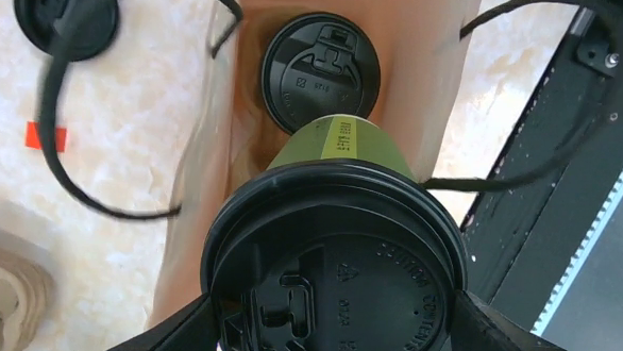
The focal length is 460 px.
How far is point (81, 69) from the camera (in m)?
0.46
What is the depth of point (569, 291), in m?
0.48
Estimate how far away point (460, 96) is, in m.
0.46
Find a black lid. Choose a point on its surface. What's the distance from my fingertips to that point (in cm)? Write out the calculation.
Where the fingertips would meet: at (335, 303), depth ≈ 14.9 cm
Black lid: at (333, 274), depth ≈ 13.4 cm
Forward = object depth - fingertip depth = 13.4 - 14.9 = -1.5 cm
Right of the fingertips ≈ -0.1 cm
Down from the fingertips ≈ -1.0 cm
Distance = sqrt(forward^2 + right^2 + down^2) = sqrt((-1.5)^2 + (-0.1)^2 + (-1.0)^2) = 1.8 cm
